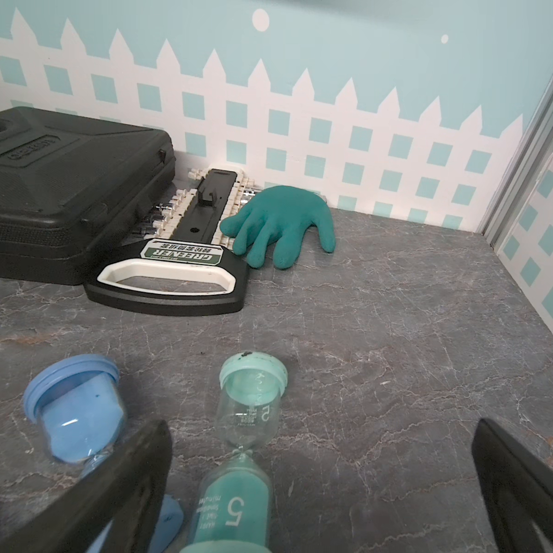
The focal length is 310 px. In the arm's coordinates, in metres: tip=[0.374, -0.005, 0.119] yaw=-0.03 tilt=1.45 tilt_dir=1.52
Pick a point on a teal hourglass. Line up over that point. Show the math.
Teal hourglass: pixel (244, 445)
Where the gripper would land: below the image
Gap right in the image ≈ -0.032 m
Gap up in the image ≈ 0.043 m
Image right, in the arm's axes = (cos(yaw), sin(yaw)) = (cos(-0.03), sin(-0.03)) = (1.000, -0.030)
Image up, in the arm's axes = (-sin(yaw), cos(yaw)) = (0.030, 1.000)
Move = gap right × image right + gap up × image up = -0.032 × (1.000, -0.030) + 0.043 × (0.030, 1.000) = (-0.031, 0.044) m
Target = tip + move = (0.374, -0.005) + (-0.031, 0.044) = (0.343, 0.039) m
Distance to move = √((-0.031)² + 0.044²) = 0.054 m
Lined up to begin with (within 0.02 m)? 0.054 ≥ 0.02, so no
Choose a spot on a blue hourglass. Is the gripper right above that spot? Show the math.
Blue hourglass: pixel (77, 411)
Where the gripper would land: below the image
Gap right in the image ≈ -0.118 m
Gap up in the image ≈ 0.042 m
Image right, in the arm's axes = (cos(yaw), sin(yaw)) = (cos(-0.03), sin(-0.03)) = (1.000, -0.030)
Image up, in the arm's axes = (-sin(yaw), cos(yaw)) = (0.030, 1.000)
Move = gap right × image right + gap up × image up = -0.118 × (1.000, -0.030) + 0.042 × (0.030, 1.000) = (-0.117, 0.046) m
Target = tip + move = (0.374, -0.005) + (-0.117, 0.046) = (0.257, 0.041) m
Distance to move = √((-0.117)² + 0.046²) = 0.126 m
Lined up (within 0.02 m)? 0.126 ≥ 0.02, so no
